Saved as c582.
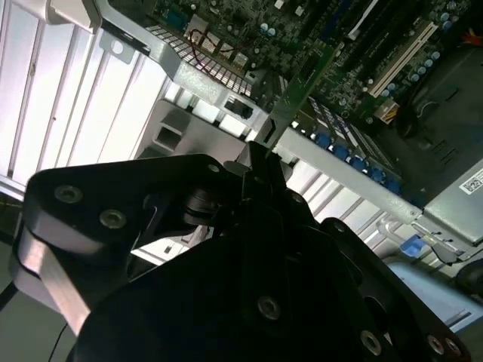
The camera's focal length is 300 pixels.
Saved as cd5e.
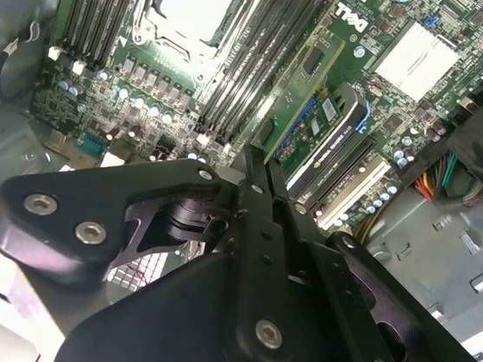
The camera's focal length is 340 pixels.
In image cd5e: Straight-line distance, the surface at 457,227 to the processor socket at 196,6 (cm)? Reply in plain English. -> The estimated distance from the processor socket at 196,6 to the surface at 457,227 is 24.7 cm.
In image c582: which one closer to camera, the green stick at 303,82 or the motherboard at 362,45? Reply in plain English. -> The nearer to the camera, of the green stick at 303,82 and the motherboard at 362,45, is the green stick.
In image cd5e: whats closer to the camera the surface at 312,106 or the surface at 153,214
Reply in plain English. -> Looking at the surface at 312,106 and the surface at 153,214, what sits nearer the lens is the surface at 153,214.
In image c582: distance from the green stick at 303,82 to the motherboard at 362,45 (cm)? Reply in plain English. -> The direct distance between the green stick at 303,82 and the motherboard at 362,45 works out to 21.8 cm.
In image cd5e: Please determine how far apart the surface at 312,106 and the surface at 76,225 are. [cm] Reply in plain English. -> The distance of the surface at 312,106 from the surface at 76,225 is about 23.1 cm.
